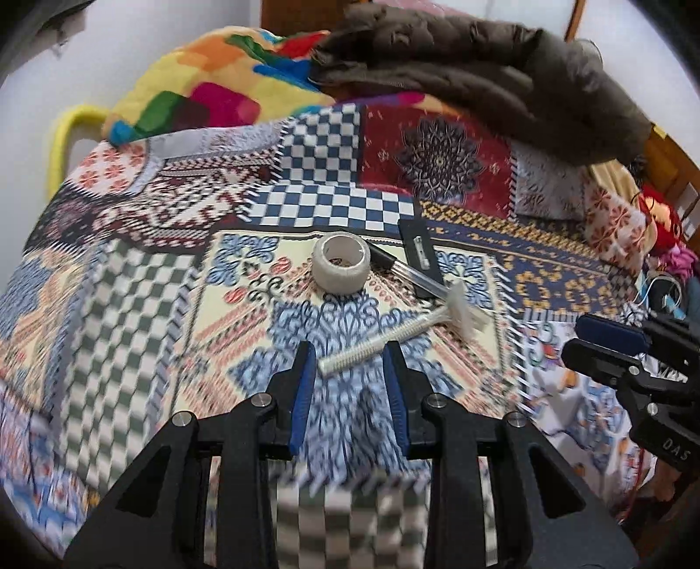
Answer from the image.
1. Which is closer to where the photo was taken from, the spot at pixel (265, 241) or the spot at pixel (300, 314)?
spot at pixel (300, 314)
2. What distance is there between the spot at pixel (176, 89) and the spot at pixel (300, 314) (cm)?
46.9
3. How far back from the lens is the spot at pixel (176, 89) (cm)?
30.2
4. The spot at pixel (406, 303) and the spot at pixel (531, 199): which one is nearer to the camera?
spot at pixel (406, 303)
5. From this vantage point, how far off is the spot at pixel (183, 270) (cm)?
18.3
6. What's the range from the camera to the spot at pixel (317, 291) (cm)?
18.1
